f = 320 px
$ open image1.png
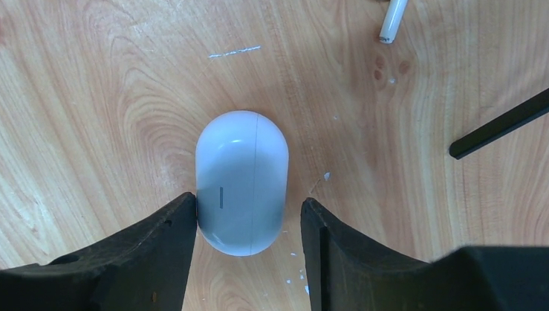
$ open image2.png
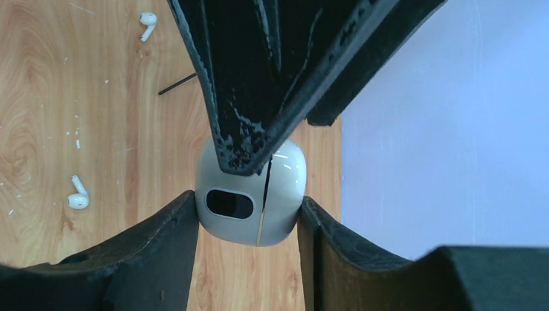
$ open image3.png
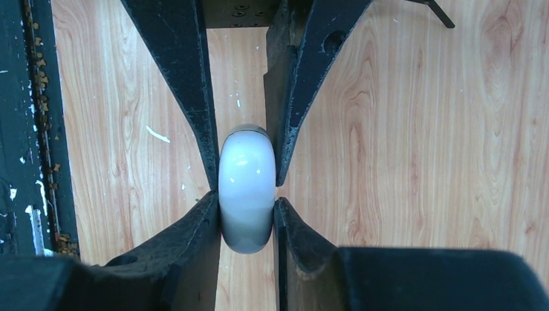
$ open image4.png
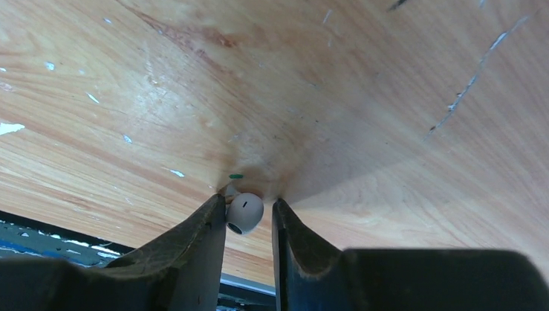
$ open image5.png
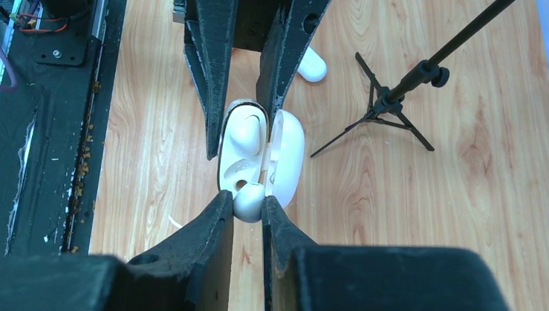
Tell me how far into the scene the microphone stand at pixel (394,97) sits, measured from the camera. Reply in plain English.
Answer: Along the camera's viewing axis, the microphone stand at pixel (394,97) is 0.407 m out.
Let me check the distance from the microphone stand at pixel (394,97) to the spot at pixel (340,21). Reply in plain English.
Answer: The vector from the microphone stand at pixel (394,97) to the spot at pixel (340,21) has a length of 0.199 m.
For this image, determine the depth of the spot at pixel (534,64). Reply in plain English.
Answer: Relative to the camera, the spot at pixel (534,64) sits at a depth of 0.561 m.
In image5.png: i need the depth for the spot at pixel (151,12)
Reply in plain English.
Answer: The estimated depth of the spot at pixel (151,12) from the camera is 0.492 m.
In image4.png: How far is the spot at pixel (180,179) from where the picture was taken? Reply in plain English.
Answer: Judging by eye, the spot at pixel (180,179) is 0.138 m from the camera.
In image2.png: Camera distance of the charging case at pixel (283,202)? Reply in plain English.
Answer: The camera is separated from the charging case at pixel (283,202) by 0.122 m.
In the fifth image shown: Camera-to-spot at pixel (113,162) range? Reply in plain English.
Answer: The depth at the spot at pixel (113,162) is 0.428 m.
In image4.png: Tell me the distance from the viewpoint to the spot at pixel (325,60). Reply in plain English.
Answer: From where the picture was taken, the spot at pixel (325,60) is about 0.079 m away.
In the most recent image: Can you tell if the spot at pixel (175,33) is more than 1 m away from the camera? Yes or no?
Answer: No
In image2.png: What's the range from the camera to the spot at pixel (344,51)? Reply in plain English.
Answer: The camera sees the spot at pixel (344,51) at a depth of 0.068 m.
